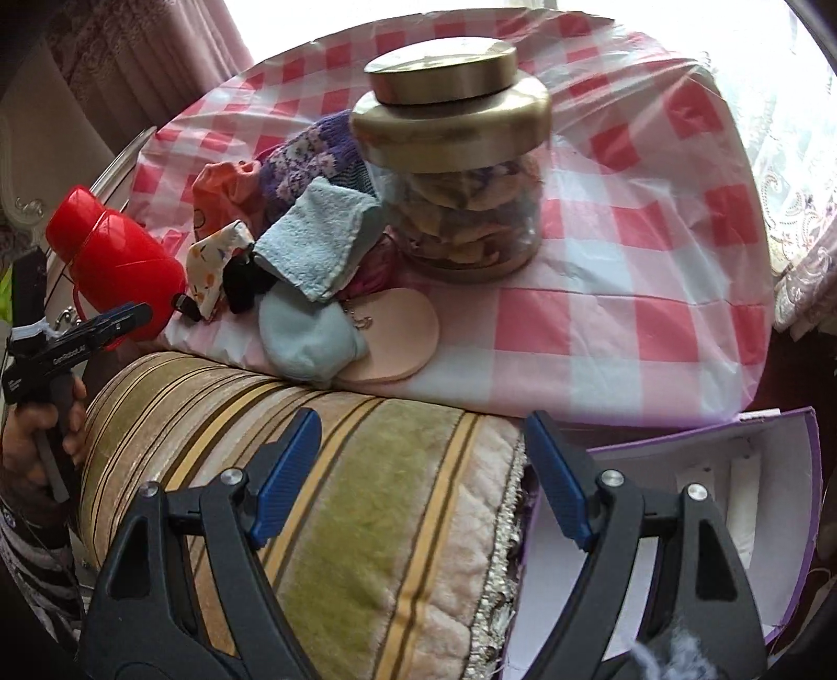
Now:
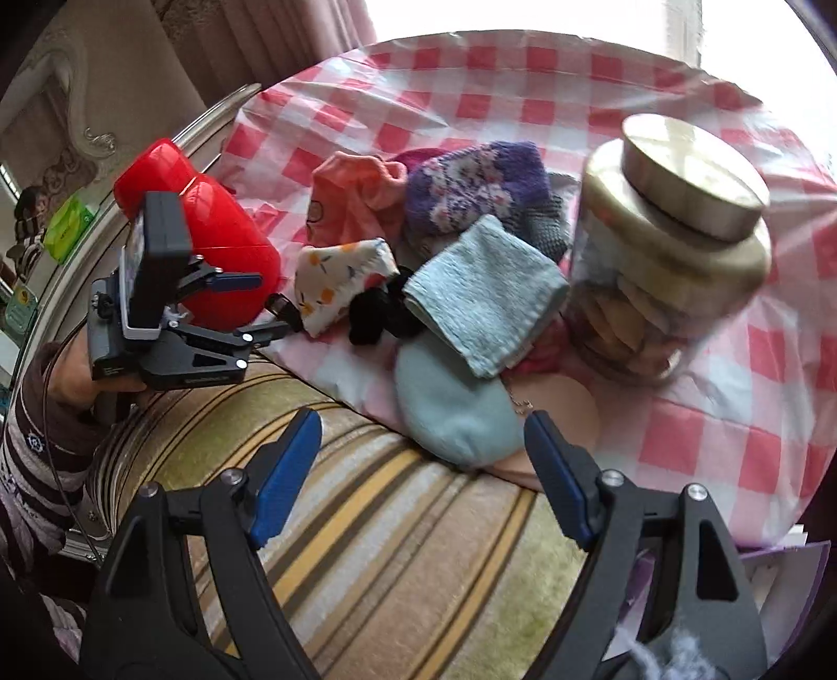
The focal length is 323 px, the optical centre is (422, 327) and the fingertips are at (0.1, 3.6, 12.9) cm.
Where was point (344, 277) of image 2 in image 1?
[217, 259]
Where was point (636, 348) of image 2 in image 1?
[441, 234]
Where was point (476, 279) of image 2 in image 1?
[308, 227]
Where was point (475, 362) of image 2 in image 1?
[308, 290]
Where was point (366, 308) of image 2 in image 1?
[236, 279]
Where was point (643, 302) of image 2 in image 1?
[432, 191]
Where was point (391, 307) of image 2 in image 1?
[247, 269]
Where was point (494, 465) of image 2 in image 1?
[340, 376]
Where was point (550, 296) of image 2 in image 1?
[360, 219]
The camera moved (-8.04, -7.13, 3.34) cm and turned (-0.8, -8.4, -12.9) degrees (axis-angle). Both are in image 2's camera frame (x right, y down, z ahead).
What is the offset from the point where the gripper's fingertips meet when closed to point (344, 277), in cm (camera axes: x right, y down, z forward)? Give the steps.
In image 1: (217, 259)
Lens distortion: too large to triangulate
Depth ≈ 26.9 cm
Right of the camera ≈ -6.7 cm
Down from the camera ≈ -4.3 cm
Offset = (right, down, depth) - fingertips = (-6.7, -4.3, 26.9) - (0.1, 3.6, 12.9) = (-6.8, -7.9, 14.0) cm
If I closed now, would that point be between the fingertips? no
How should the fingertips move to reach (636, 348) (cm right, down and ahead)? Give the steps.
In image 1: (441, 234)
Lens distortion: too large to triangulate
Depth ≈ 18.1 cm
Right of the camera ≈ 14.3 cm
Down from the camera ≈ 1.4 cm
Offset = (right, down, depth) - fingertips = (14.3, 1.4, 18.1) - (0.1, 3.6, 12.9) = (14.2, -2.2, 5.2) cm
If I closed now, would that point be between the fingertips? no
